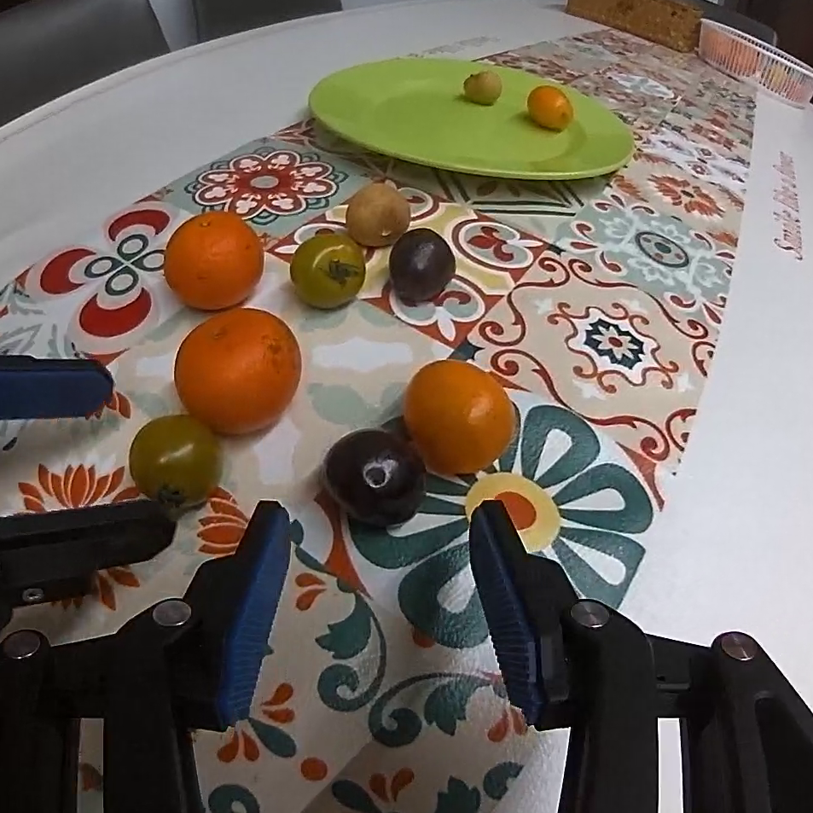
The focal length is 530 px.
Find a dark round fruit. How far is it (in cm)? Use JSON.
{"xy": [374, 471], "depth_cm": 13.3}
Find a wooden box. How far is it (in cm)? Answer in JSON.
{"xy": [663, 20], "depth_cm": 69.4}
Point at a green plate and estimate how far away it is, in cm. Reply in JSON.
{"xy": [407, 109], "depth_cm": 34.2}
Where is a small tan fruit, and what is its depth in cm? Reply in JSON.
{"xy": [379, 213], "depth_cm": 21.6}
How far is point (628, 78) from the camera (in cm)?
49.4
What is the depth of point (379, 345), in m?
0.193
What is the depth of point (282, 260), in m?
0.226
